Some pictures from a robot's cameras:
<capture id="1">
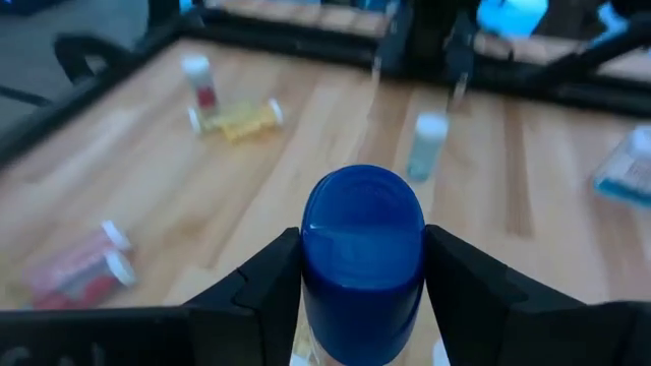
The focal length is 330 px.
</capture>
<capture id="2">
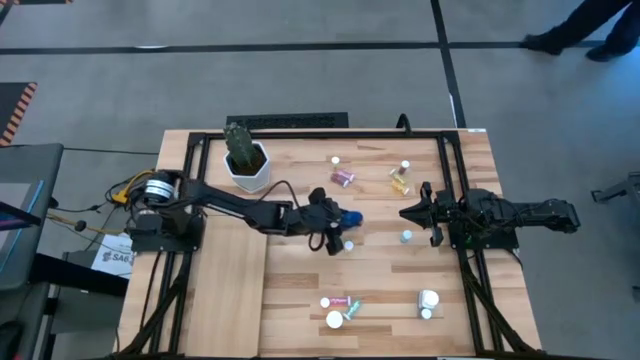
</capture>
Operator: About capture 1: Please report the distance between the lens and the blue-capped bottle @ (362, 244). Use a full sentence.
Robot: Measured from the camera, the blue-capped bottle @ (362, 244) is 10 cm away.
